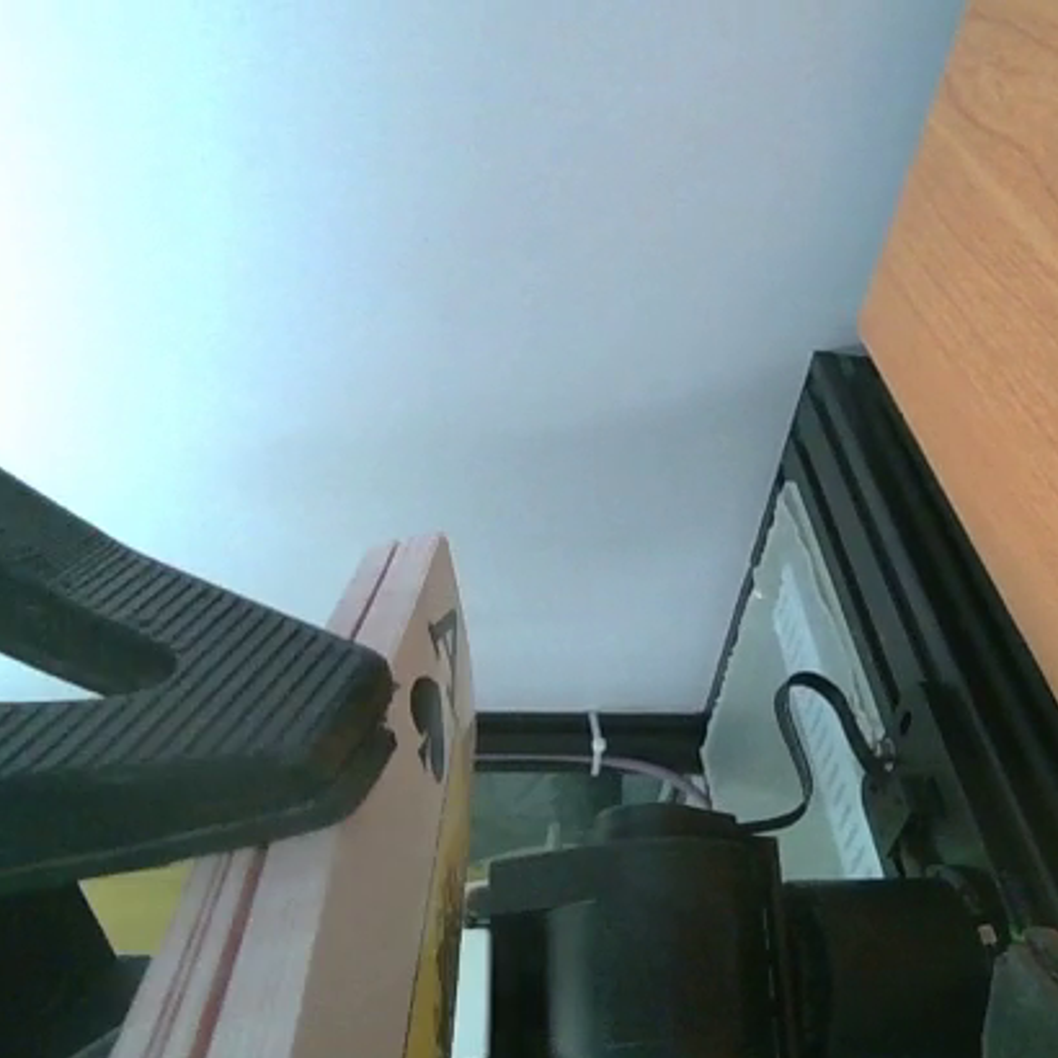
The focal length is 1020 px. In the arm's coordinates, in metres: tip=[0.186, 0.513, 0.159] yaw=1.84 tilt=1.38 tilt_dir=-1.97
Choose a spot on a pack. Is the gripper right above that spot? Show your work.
Pack: at (290, 1033)
Going straight down, the gripper lands: right of the picture
Offset right in the picture ≈ 0.035 m (measured parallel to the ground, though from here the point appears left of the landing spot)
Offset up in the picture ≈ 0.003 m
Picture right, in the arm's axes = (cos(yaw), sin(yaw)) = (cos(1.84), sin(1.84)) = (-0.266, 0.964)
Picture up, in the arm's axes = (-sin(yaw), cos(yaw)) = (-0.964, -0.266)
Move = offset right × picture right + offset up × picture up = 0.035 × (-0.266, 0.964) + 0.003 × (-0.964, -0.266) = (-0.012, 0.033) m
Goal = tip + move = (0.186, 0.513) + (-0.012, 0.033) = (0.174, 0.546) m
Length of the move = √((-0.012)² + 0.033²) = 0.035 m
Lined up (within 0.02 m)? 0.035 ≥ 0.02, so no
